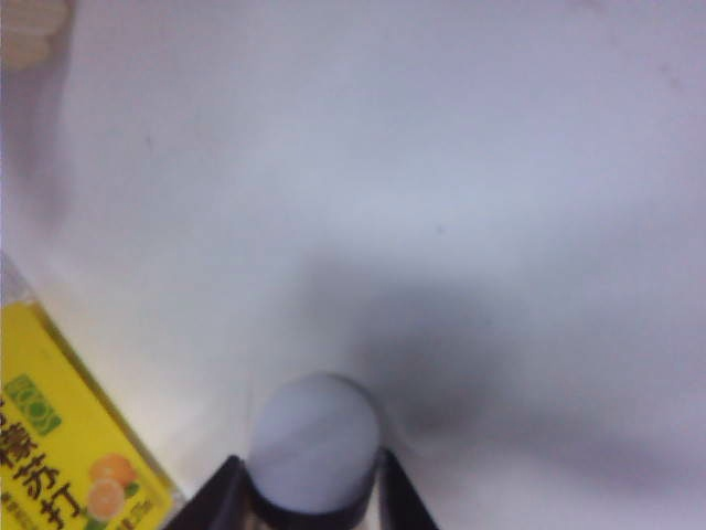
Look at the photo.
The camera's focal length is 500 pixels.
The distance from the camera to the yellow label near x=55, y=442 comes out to 14.7 cm.
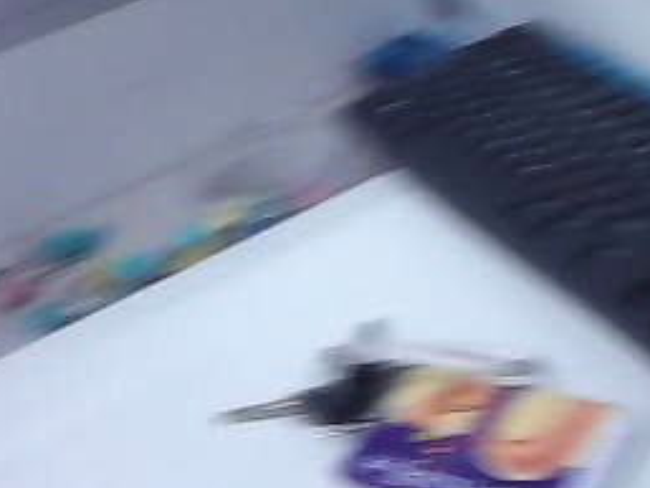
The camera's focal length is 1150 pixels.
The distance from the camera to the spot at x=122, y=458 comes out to 53.3 cm.
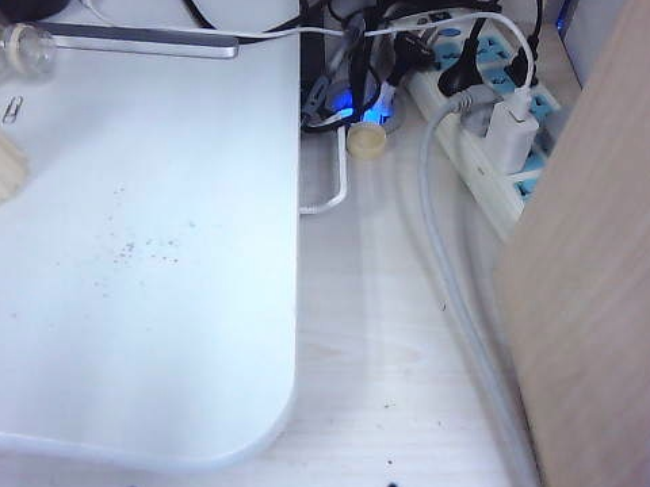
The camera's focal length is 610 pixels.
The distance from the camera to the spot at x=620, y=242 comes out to 27.0 cm.
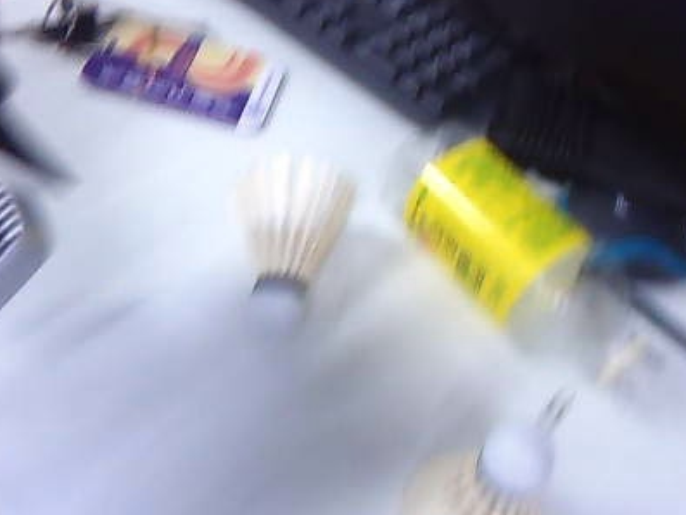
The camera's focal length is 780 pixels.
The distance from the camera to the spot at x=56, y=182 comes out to 43.2 cm.
